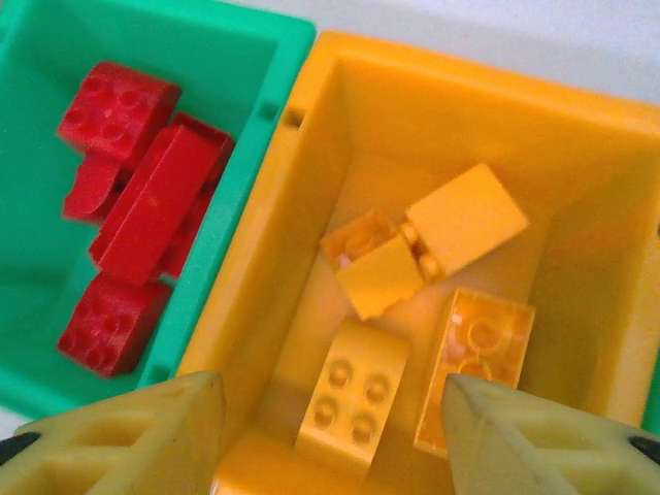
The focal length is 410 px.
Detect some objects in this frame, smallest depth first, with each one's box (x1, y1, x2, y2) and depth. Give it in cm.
red toy brick: [90, 125, 233, 285], 15.5 cm
yellow toy brick: [415, 288, 534, 457], 16.0 cm
yellow toy brick: [401, 164, 528, 278], 16.0 cm
green plastic bin: [0, 0, 316, 418], 16.2 cm
yellow toy brick: [295, 320, 409, 476], 16.3 cm
orange plastic bin: [178, 33, 660, 494], 16.5 cm
yellow toy brick: [321, 210, 424, 321], 16.7 cm
red toy brick: [58, 62, 182, 169], 17.1 cm
red toy brick: [63, 153, 128, 224], 18.5 cm
red toy brick: [58, 272, 172, 377], 18.5 cm

